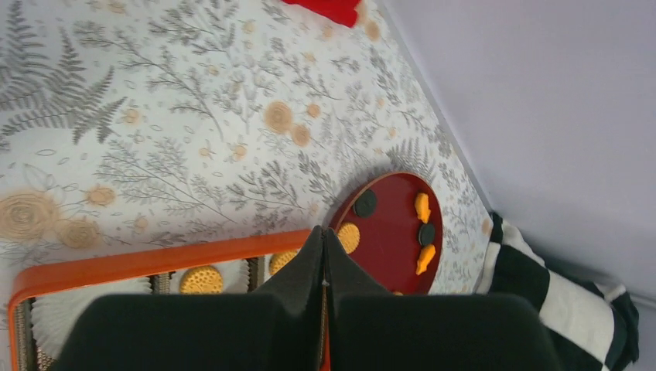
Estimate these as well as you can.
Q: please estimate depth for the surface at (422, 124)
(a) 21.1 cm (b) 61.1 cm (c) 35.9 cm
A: b
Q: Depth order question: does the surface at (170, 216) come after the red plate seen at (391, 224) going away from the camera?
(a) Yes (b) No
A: b
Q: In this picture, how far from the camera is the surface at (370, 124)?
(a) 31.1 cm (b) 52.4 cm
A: b
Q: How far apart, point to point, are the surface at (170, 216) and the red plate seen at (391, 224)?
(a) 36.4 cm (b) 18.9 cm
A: a
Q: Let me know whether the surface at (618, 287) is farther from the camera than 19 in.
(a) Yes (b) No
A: a
